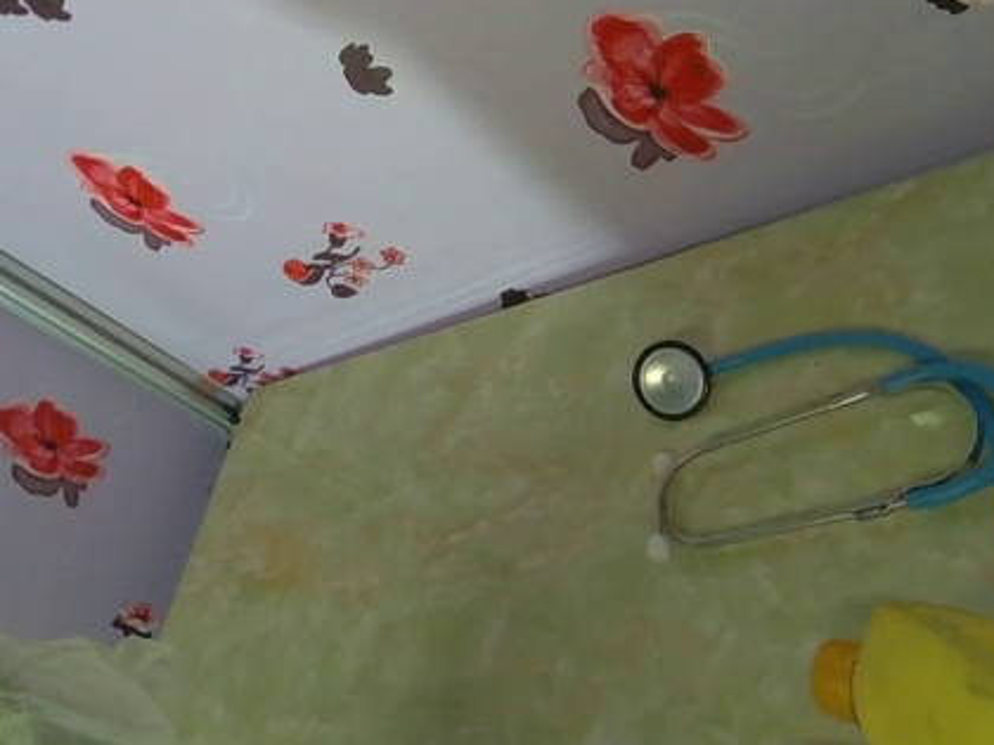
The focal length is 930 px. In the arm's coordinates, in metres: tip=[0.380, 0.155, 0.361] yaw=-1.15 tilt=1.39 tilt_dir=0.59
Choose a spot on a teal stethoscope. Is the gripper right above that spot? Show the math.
Teal stethoscope: pixel (971, 374)
Going straight down, the gripper lands: below the image
Error right in the image ≈ 0.051 m
Error up in the image ≈ 0.248 m
Image right, in the arm's axes = (cos(yaw), sin(yaw)) = (cos(-1.15), sin(-1.15)) = (0.408, -0.913)
Image up, in the arm's axes = (-sin(yaw), cos(yaw)) = (0.913, 0.408)
Move = error right * image right + error up * image up = 0.051 * (0.408, -0.913) + 0.248 * (0.913, 0.408) = (0.247, 0.055) m
Goal = tip + move = (0.380, 0.155) + (0.247, 0.055) = (0.627, 0.210) m
Distance to move = sqrt(0.247^2 + 0.055^2) = 0.253 m
Lined up (within 0.02 m)? 0.253 >= 0.02, so no
